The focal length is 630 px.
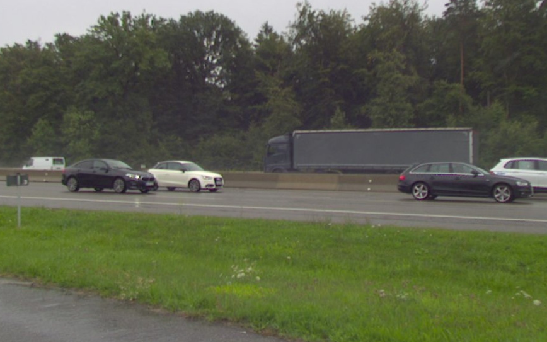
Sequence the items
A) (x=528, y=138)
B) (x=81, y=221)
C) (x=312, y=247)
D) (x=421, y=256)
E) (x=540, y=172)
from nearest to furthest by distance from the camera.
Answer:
(x=421, y=256) < (x=312, y=247) < (x=81, y=221) < (x=540, y=172) < (x=528, y=138)

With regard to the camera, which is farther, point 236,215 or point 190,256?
point 236,215

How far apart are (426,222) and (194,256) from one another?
501 centimetres

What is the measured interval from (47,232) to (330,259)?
6350 millimetres

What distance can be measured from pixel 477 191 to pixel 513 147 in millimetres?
51839

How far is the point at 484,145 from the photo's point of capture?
4334 cm

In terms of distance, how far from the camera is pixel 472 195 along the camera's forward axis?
22346 mm

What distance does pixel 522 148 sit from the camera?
69.8 m

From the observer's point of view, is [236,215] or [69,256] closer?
[69,256]

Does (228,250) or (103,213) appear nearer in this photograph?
(228,250)

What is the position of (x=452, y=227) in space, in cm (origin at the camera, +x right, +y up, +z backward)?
(313, -96, -1126)

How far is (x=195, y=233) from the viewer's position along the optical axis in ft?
39.0

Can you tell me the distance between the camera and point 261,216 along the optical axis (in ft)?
46.6

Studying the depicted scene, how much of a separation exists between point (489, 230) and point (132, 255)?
19.4 feet

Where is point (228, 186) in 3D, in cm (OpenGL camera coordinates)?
(-256, -85, -3533)

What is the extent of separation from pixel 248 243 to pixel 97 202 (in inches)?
394

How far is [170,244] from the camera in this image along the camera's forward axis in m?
11.4

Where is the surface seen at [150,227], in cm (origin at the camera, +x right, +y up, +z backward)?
(-251, -112, -1268)

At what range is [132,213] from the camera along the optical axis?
47.1 feet

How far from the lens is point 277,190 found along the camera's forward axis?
33.9 metres

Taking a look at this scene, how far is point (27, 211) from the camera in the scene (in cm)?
1540

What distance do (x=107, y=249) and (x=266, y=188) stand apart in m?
23.0

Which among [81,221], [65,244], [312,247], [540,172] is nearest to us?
[312,247]
